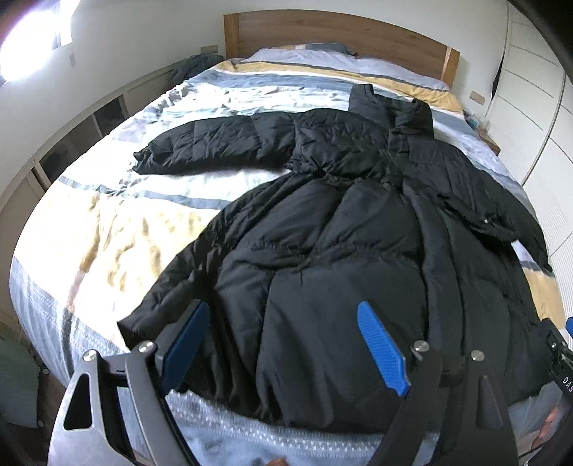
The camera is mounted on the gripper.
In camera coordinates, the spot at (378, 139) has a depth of 435 millimetres.
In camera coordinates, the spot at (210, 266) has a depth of 251 millimetres.
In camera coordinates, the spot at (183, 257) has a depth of 240 millimetres.
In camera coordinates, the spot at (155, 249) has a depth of 282 millimetres.
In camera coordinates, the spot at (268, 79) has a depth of 877 millimetres.
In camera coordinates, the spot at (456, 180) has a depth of 350 millimetres.
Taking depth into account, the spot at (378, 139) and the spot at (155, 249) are 495 millimetres apart.
